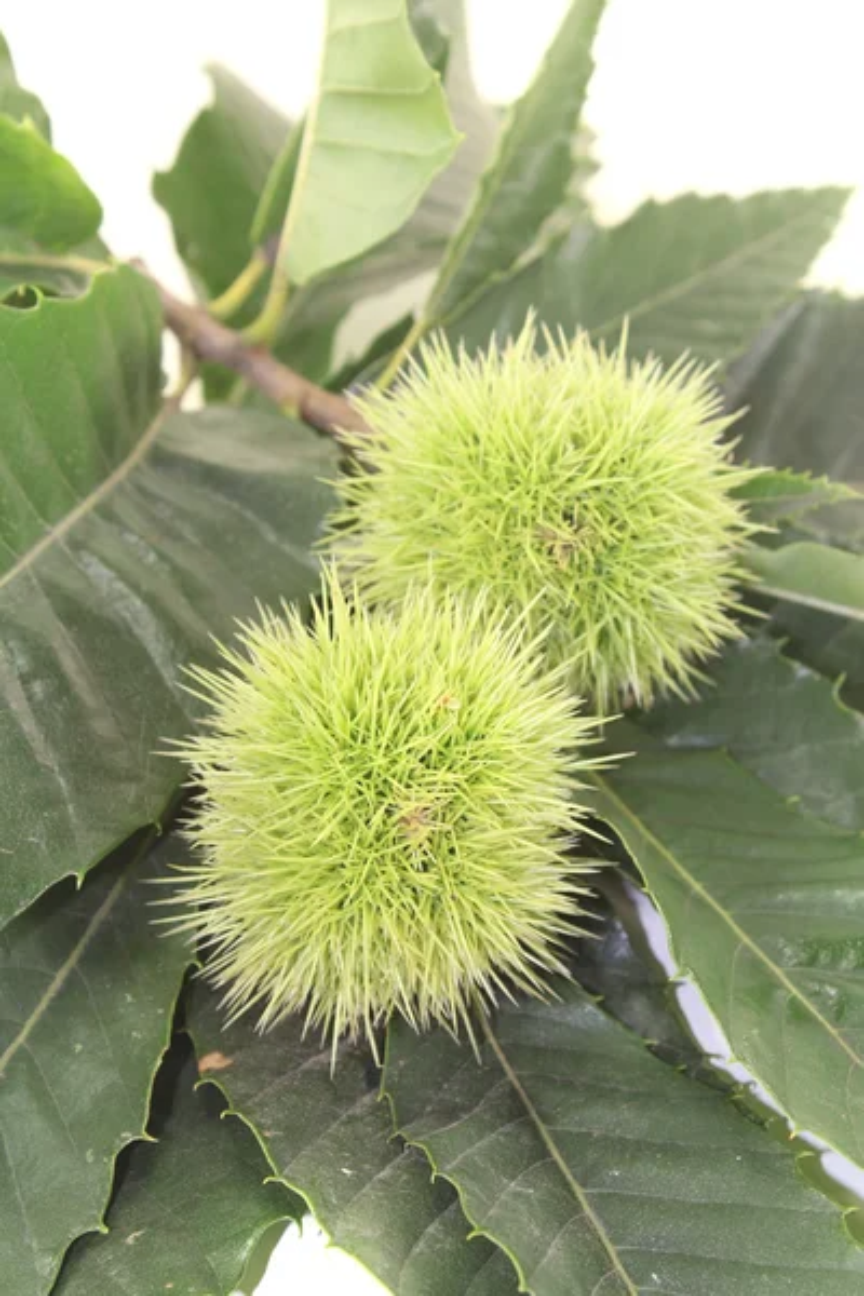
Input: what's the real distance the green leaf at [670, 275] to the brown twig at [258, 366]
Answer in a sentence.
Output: The distance separating the green leaf at [670, 275] and the brown twig at [258, 366] is roughly 7.4 cm.
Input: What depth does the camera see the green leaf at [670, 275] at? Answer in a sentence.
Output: The distance from the camera to the green leaf at [670, 275] comes out to 32.9 cm.
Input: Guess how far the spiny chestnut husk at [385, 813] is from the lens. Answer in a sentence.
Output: Relative to the camera, the spiny chestnut husk at [385, 813] sits at a depth of 24.4 cm.
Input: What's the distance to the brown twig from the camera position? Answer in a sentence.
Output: The photo places the brown twig at a depth of 32.6 cm.
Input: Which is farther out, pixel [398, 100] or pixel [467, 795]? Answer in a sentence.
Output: Comparing pixel [398, 100] with pixel [467, 795], the object at greater depth is pixel [398, 100].
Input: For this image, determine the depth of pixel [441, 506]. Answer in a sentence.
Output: The depth of pixel [441, 506] is 27.1 cm.
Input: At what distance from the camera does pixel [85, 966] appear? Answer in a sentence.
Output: In this image, the depth of pixel [85, 966] is roughly 27.1 cm.
